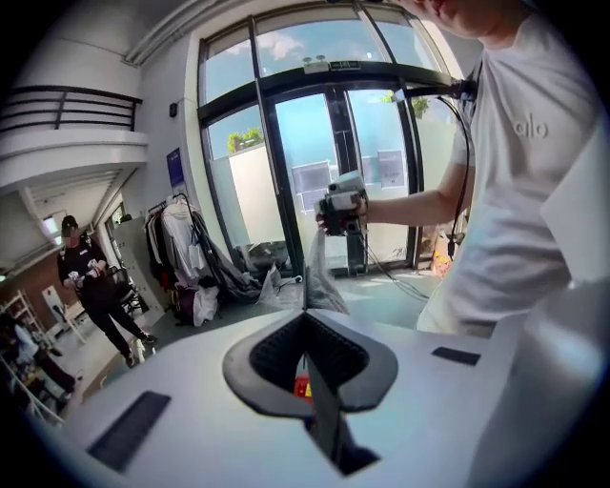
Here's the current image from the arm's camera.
The point at 230,139 — depth? Round it. Tell me briefly.
Answer:
The camera is 1.5 metres from the point at 230,139.
Give me the range from the camera to the point at 388,177. Round it. Tell me briefly.
Answer:
Depth: 1.5 metres.
Measure how far the point at 388,177 and the point at 297,244 are from each other. Round it. Tell me briefly.
Answer:
Approximately 1.4 metres.
The point at 178,169 is how far from the camera? Round it. Tell me briefly.
Answer:
1.3 metres, roughly.
Let me know the depth of the point at 236,120. Round it. Tell me briefly.
Answer:
Looks like 1.4 metres.
From the camera, how far is the point at 297,244? Round it. Tell me briefly.
Answer:
That's 1.9 metres.
Find the distance between the point at 221,287 and the point at 230,139. Round it. Tell me briefly.
Answer:
Around 1.9 metres, point to point.
Is distance camera to the point at 221,287 smaller than 3.3 metres? Reply YES or NO.
Answer:
YES
